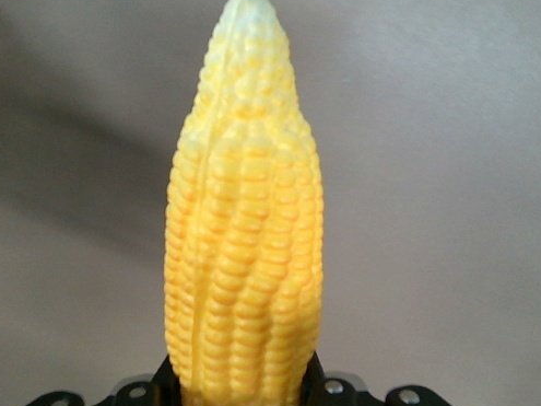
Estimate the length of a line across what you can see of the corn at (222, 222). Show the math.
Real size ≈ 3.9 cm
Edges: (166, 222), (321, 224)
Size in the image = √((321 − 166)² + (224 − 222)²) = 155 px
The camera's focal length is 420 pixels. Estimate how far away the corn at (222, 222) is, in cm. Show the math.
Depth = focal length × real size / size in the image = 420 × 3.9 / 155 = 10.6 cm
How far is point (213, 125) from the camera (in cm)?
9.7
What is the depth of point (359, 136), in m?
0.36
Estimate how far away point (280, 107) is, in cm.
9.8
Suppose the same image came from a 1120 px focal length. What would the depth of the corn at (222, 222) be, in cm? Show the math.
Depth = focal length × real size / size in the image = 1120 × 3.9 / 155 = 28.2 cm
